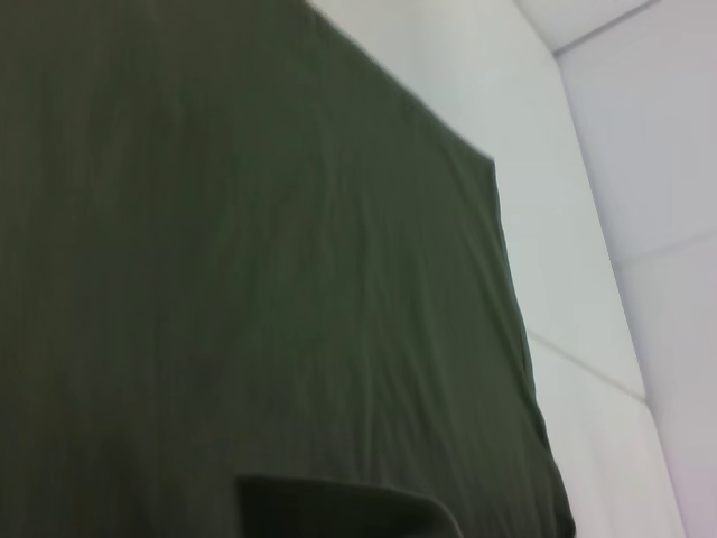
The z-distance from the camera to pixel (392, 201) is 50 cm.
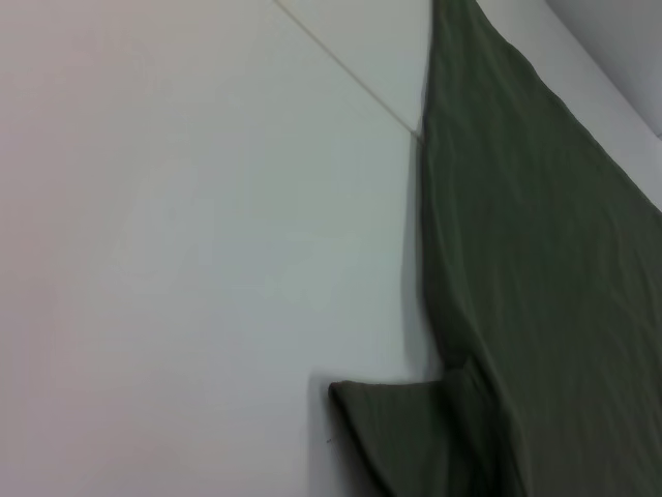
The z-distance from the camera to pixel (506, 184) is 42 cm.
